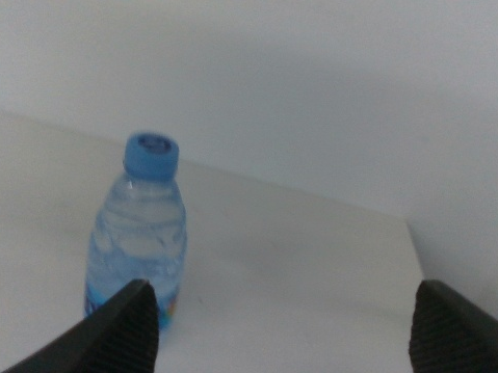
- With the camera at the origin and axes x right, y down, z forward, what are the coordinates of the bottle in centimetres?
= (-9.2, 5.1, 31.0)
